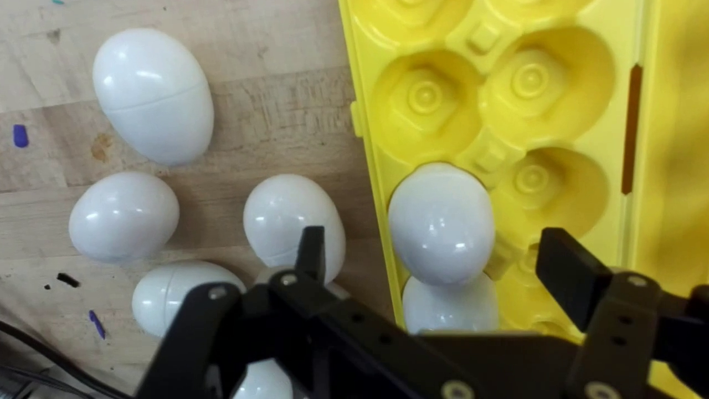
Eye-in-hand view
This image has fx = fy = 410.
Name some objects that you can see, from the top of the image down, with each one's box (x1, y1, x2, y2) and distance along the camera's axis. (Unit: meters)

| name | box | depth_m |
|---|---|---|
| yellow egg carton | [340, 0, 709, 340] | 0.163 |
| white plastic egg | [93, 29, 214, 166] | 0.167 |
| blue crayon piece | [13, 124, 29, 148] | 0.229 |
| white plastic egg | [388, 163, 495, 285] | 0.157 |
| white plastic egg | [69, 172, 179, 263] | 0.199 |
| white plastic egg | [243, 175, 346, 283] | 0.184 |
| white plastic egg | [132, 260, 246, 337] | 0.214 |
| white plastic egg | [403, 273, 499, 334] | 0.182 |

